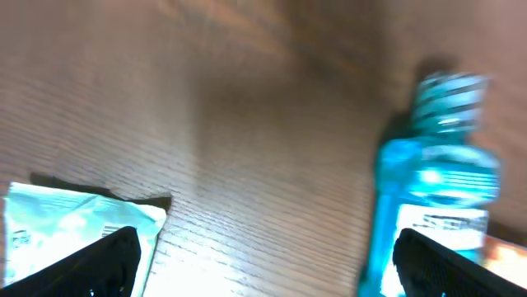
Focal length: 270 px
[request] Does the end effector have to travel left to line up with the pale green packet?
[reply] Yes
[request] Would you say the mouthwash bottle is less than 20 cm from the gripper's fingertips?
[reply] Yes
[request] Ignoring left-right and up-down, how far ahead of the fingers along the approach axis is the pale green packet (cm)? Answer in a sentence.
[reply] Along the tool axis, the pale green packet sits beyond the tool tip by 4.2 cm.
